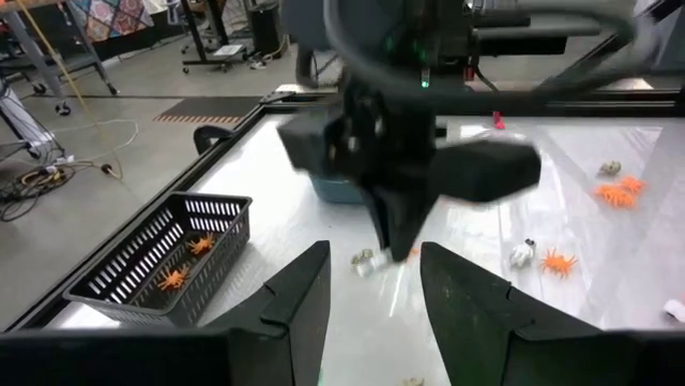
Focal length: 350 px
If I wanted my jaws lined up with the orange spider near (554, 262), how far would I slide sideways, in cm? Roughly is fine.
Close to 19 centimeters to the right.
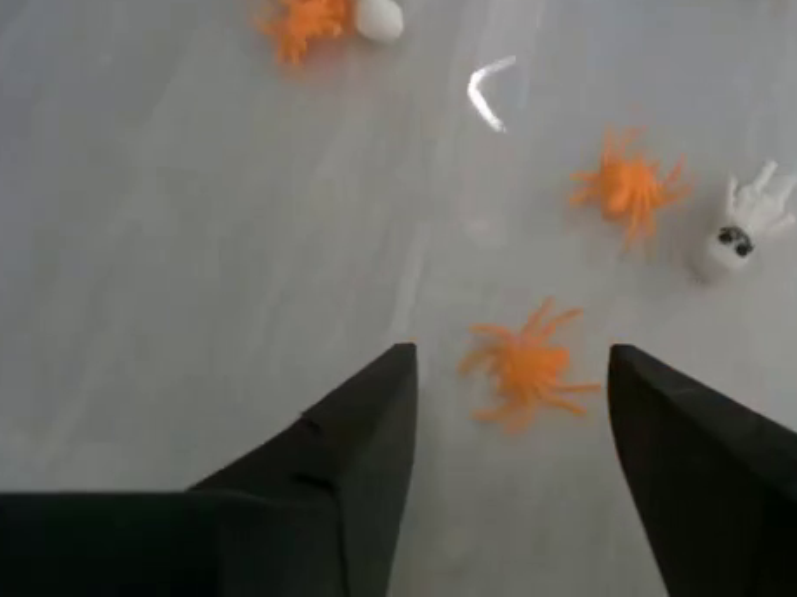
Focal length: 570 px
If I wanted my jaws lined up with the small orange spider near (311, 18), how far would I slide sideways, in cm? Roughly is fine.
Close to 6 centimeters to the left.
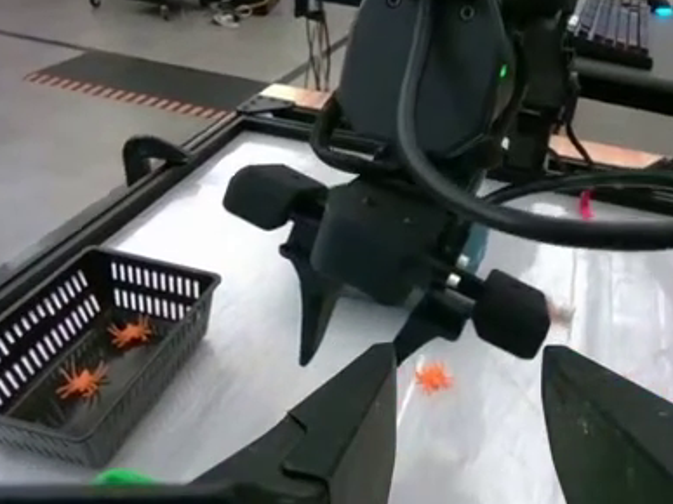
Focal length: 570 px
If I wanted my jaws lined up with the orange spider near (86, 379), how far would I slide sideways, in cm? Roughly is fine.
Close to 24 centimeters to the left.
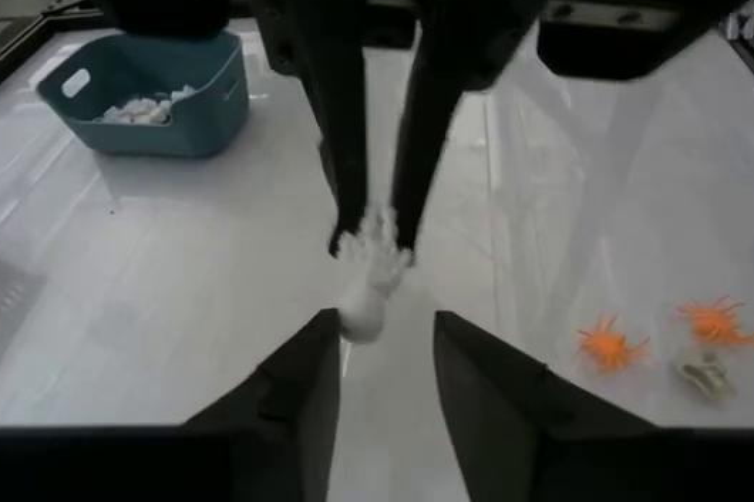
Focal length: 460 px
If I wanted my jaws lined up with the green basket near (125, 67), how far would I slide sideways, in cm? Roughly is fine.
Close to 21 centimeters to the left.
